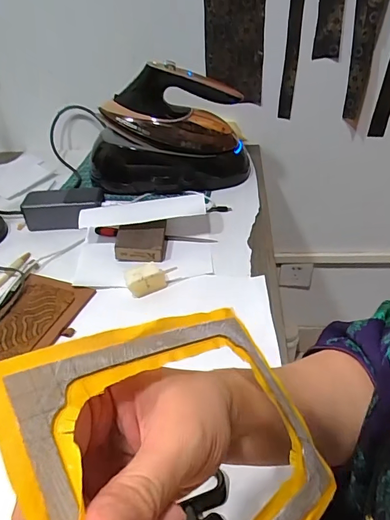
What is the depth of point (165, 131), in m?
0.657
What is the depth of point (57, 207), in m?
0.639
